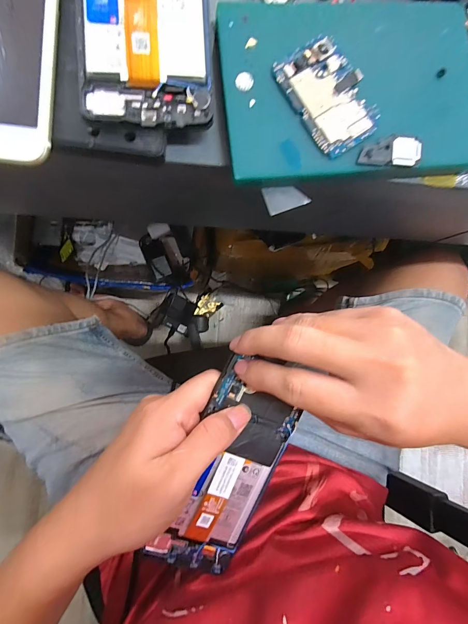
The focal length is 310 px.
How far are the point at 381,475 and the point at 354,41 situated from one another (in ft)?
1.625

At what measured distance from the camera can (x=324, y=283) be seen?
89.2 centimetres

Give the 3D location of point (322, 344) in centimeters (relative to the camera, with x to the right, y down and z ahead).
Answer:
(4.8, 1.8, 16.9)

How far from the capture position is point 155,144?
181 mm

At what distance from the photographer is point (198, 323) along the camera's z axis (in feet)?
2.821

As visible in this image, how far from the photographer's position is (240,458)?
230mm

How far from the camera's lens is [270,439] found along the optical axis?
236 millimetres

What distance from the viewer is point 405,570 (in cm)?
22.3

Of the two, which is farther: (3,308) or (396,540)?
(3,308)

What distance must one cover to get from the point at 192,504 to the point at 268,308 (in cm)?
73.9

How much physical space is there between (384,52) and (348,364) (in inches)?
7.80

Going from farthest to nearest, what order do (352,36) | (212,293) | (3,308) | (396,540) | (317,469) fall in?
1. (212,293)
2. (3,308)
3. (317,469)
4. (396,540)
5. (352,36)

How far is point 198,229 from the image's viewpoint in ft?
2.235

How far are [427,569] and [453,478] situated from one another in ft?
3.067

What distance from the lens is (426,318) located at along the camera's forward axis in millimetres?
429

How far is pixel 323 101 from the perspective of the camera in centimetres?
18.8

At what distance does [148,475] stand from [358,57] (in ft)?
0.933

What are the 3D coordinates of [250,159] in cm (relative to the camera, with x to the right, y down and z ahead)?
(1.0, -9.2, 18.6)

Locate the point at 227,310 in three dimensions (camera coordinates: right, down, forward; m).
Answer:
(-0.021, -0.004, 0.921)

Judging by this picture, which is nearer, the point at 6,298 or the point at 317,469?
the point at 317,469

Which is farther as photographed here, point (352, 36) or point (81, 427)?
point (81, 427)

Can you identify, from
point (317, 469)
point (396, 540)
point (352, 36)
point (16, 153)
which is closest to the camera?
point (16, 153)

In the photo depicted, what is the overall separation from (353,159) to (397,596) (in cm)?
28.8
